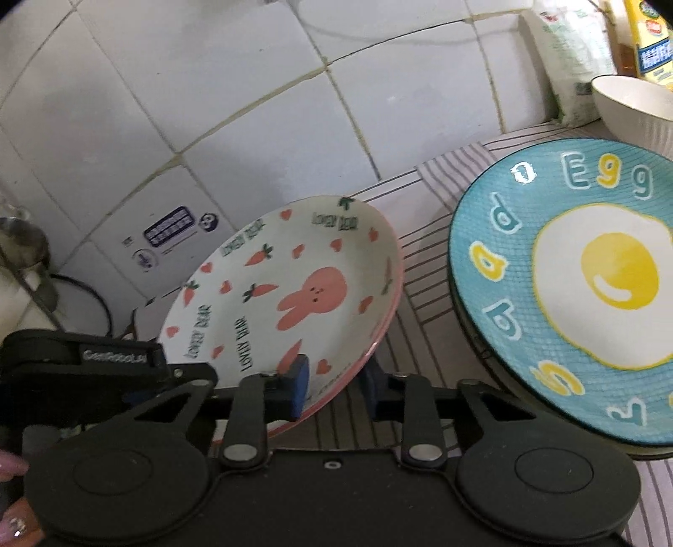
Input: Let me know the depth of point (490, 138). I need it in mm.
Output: The camera is 291 mm from point (490, 138).
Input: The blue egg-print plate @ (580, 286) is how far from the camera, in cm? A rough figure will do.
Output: The camera is 15 cm from the blue egg-print plate @ (580, 286).
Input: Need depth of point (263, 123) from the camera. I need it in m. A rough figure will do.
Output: 0.29 m.
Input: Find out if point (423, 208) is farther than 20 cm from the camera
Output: yes
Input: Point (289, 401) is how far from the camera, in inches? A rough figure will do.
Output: It's roughly 4 in from the lens.
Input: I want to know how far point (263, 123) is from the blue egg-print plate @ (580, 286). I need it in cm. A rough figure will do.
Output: That's roughly 32 cm.
